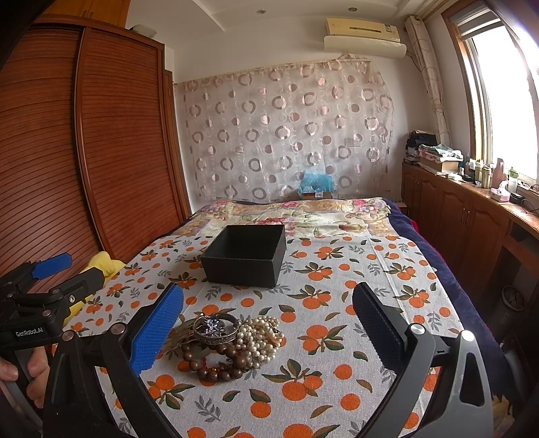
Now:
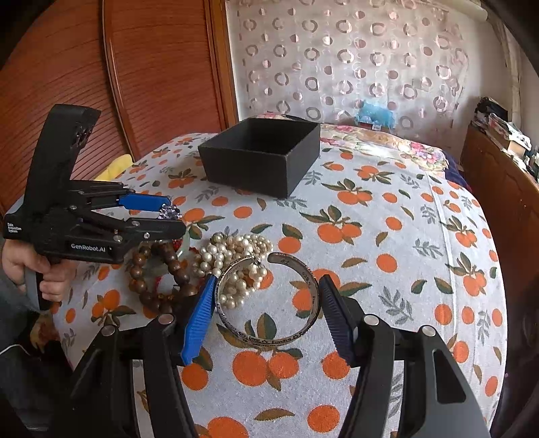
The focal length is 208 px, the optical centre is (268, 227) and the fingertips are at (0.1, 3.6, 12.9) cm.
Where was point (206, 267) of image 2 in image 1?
[241, 341]
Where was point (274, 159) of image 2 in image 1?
[264, 263]
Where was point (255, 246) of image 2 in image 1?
[268, 322]
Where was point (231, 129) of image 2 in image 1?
[216, 238]
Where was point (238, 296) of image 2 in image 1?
[270, 354]
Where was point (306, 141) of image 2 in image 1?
[279, 243]
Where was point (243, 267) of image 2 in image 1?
[266, 336]
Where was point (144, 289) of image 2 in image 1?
[198, 367]
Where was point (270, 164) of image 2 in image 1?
[261, 267]
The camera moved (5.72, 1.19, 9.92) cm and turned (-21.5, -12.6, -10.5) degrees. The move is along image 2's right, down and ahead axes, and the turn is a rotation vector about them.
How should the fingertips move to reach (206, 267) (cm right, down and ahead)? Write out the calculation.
Same point in image 1: (241, 341)
Lens distortion: significant, but it mostly cancels in the depth
With the camera's turn undone = (241, 341) rotated by (21.5, 12.6, 10.5) degrees = (276, 251)
Parallax in x = 276 - 206 = 70 px
Pixels from centre = 276 - 268 = 8 px
Depth = (focal length * move right - pixels from centre * move ahead) / parallax = (208 * 5.72 - 8 * 9.92) / 70 = (1189.76 - 79.36) / 70 = 1110.4 / 70 = 15.9 cm
Right of the camera: about -5.0 cm
Down from the camera: about 3.2 cm
Offset = (right, down, depth) - fingertips = (-5.0, 3.2, 15.9) - (0.1, 3.6, 12.9) = (-5.1, -0.4, 3.0) cm
Between the fingers? no
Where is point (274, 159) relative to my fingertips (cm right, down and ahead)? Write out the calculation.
Same point in image 1: (264, 263)
Lens distortion: small
With the camera's turn undone = (264, 263) rotated by (21.5, 12.6, 10.5) degrees = (311, 187)
Parallax in x = 311 - 274 = 37 px
Pixels from centre = 311 - 268 = 43 px
Depth = (focal length * move right - pixels from centre * move ahead) / parallax = (208 * 5.72 - 43 * 9.92) / 37 = (1189.76 - 426.56) / 37 = 763.2 / 37 = 20.6 cm
Right of the camera: about 0.6 cm
Down from the camera: about -7.0 cm
Offset = (right, down, depth) - fingertips = (0.6, -7.0, 20.6) - (0.1, 3.6, 12.9) = (0.5, -10.6, 7.7) cm
Between the fingers? no
